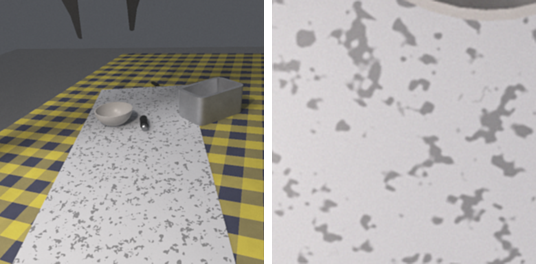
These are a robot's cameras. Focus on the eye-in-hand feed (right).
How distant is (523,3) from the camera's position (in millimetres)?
247

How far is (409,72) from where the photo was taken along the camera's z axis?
29.5 centimetres

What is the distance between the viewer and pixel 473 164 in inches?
12.10

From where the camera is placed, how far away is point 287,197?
12.64 inches

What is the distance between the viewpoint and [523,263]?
324 mm
